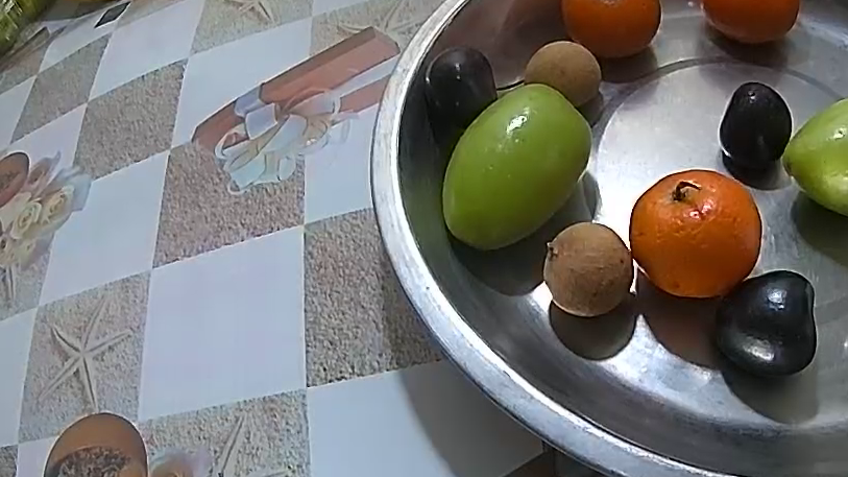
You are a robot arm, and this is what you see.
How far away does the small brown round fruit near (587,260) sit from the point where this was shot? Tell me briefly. In camera coordinates, the small brown round fruit near (587,260) has a depth of 0.168 m.
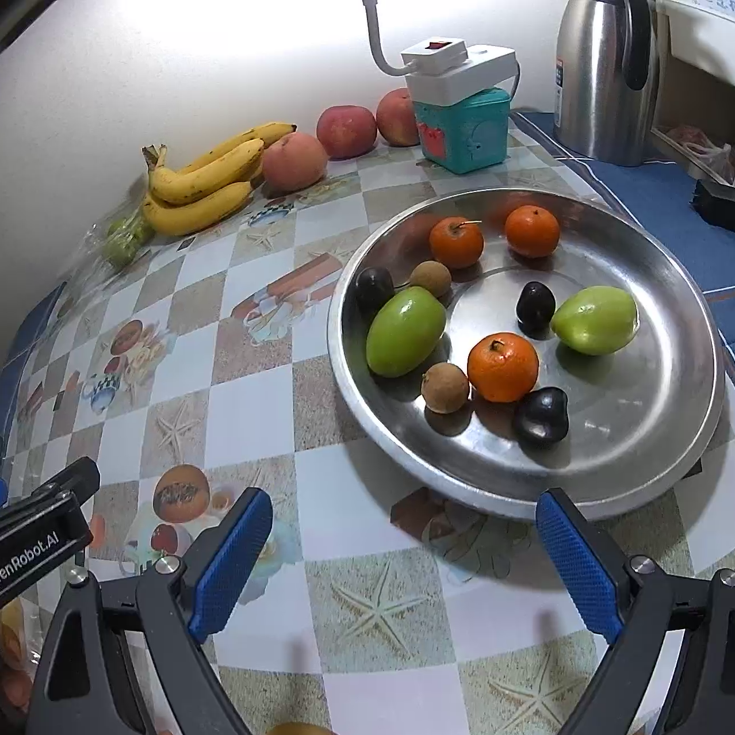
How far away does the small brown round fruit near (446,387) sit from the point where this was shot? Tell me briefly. In camera coordinates, the small brown round fruit near (446,387) has a depth of 0.173 m.
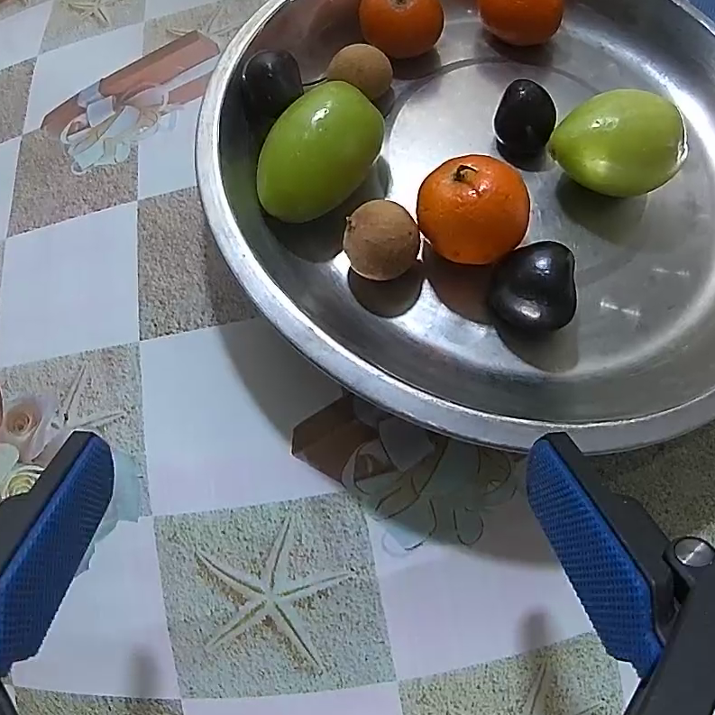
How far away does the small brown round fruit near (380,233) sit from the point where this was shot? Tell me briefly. In camera coordinates, the small brown round fruit near (380,233) has a depth of 0.170 m.
